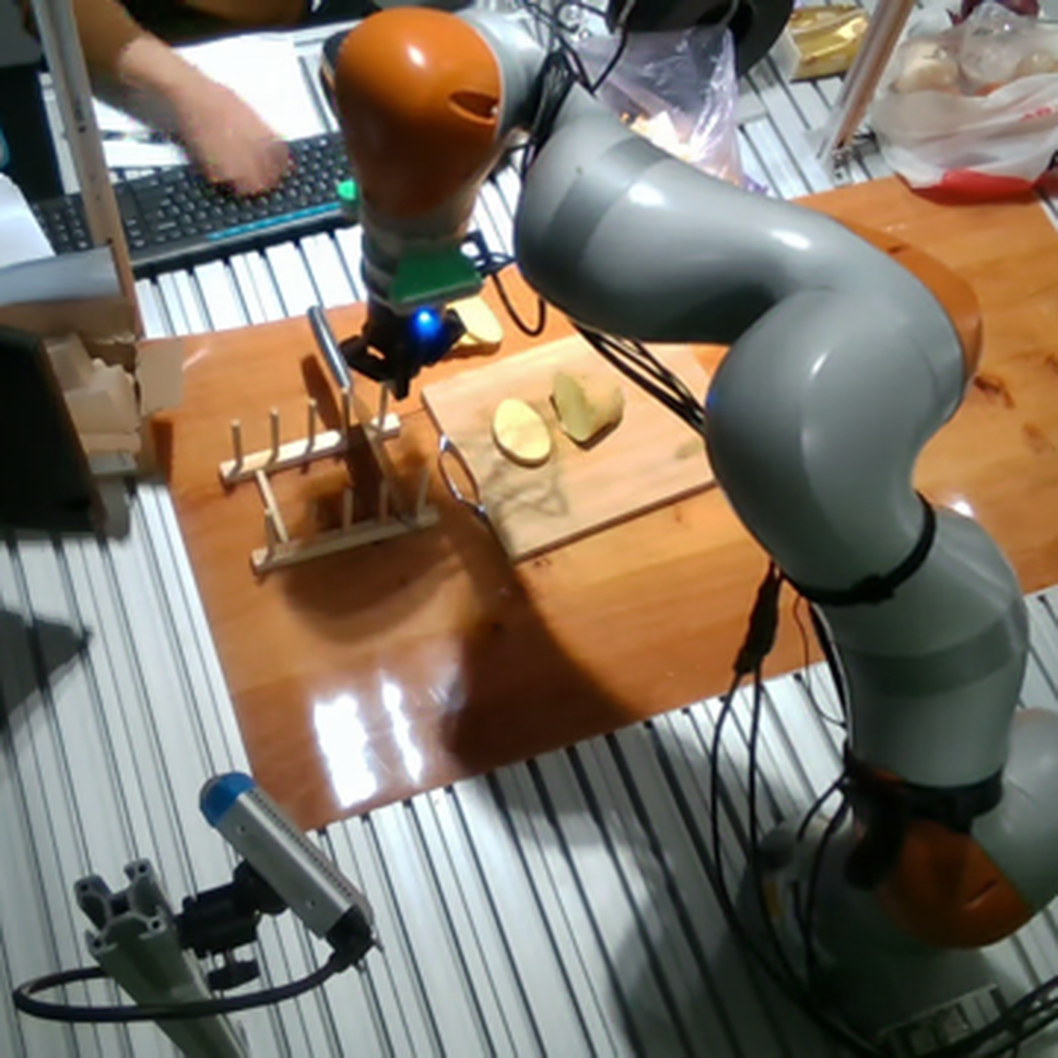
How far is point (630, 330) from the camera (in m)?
0.928
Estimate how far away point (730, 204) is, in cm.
89.7
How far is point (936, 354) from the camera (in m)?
0.831
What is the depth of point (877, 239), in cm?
89.0
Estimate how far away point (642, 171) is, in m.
0.900
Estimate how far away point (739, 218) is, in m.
0.893
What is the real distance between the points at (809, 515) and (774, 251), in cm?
18.8
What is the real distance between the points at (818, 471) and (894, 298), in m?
0.126
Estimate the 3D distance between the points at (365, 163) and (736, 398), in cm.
37.4
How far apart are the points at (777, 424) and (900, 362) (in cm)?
8.8
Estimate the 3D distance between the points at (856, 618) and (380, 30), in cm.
53.4
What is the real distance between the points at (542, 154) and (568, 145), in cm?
2.2
